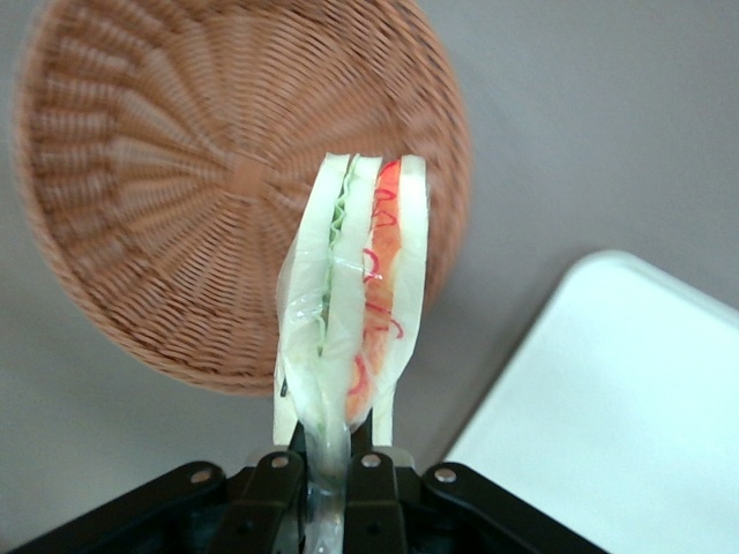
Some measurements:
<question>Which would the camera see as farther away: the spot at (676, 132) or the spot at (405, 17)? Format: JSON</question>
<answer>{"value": "spot at (676, 132)"}</answer>
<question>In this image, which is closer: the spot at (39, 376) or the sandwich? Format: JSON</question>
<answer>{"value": "sandwich"}</answer>
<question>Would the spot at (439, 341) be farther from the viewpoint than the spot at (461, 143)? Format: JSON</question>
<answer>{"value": true}</answer>
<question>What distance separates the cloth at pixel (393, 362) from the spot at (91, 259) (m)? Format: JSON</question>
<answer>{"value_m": null}</answer>
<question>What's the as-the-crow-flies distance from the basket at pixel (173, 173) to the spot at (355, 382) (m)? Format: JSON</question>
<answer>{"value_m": 0.247}</answer>
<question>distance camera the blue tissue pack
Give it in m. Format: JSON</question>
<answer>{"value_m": null}</answer>
